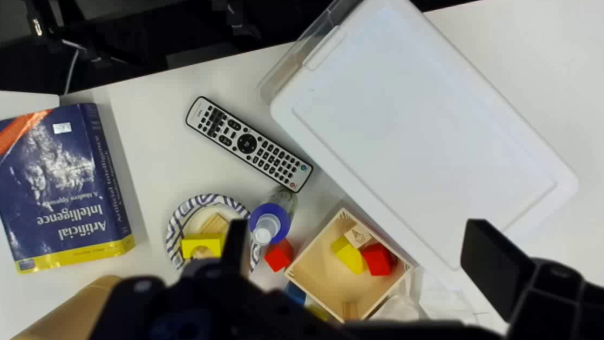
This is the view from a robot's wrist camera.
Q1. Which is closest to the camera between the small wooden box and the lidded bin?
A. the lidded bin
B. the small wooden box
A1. A

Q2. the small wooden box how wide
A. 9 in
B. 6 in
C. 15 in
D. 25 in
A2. B

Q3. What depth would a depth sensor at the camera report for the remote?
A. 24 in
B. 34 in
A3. A

